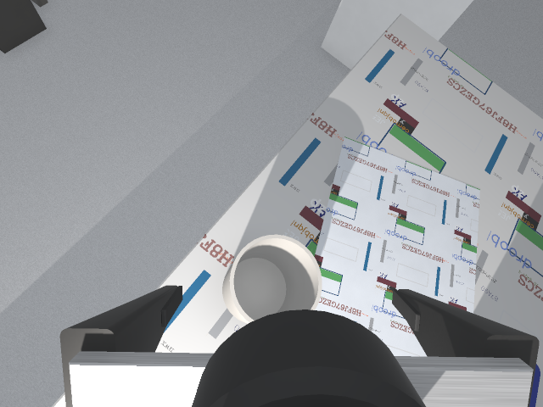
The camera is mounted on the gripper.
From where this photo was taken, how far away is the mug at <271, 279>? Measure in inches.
13.3 inches.
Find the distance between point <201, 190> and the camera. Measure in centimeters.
114.3 centimeters.
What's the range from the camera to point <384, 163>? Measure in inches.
16.6 inches.
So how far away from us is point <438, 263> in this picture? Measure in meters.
0.390 meters.
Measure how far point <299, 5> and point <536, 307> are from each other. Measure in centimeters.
161.2 centimeters.
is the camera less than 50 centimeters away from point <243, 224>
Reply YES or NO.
YES.
